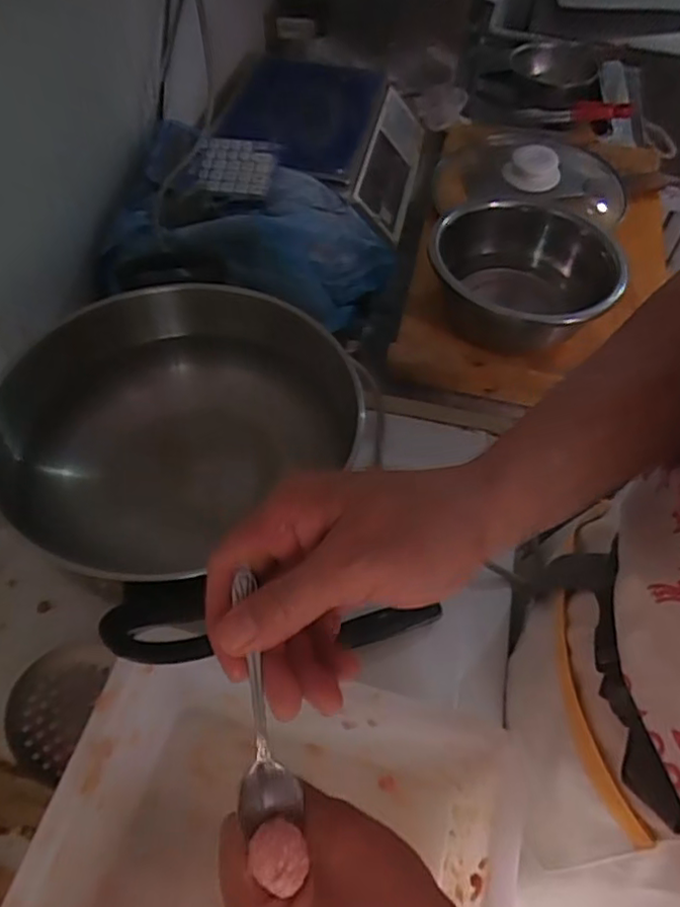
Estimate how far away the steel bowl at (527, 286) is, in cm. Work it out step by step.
Opposite edges: (433, 270), (627, 270)
True size: about 24.5 cm
Size in the image = 627 - 433 = 194 px
Focal length: about 640 px
Depth = focal length * true size / size in the image = 640 * 24.5 / 194 = 80.8 cm
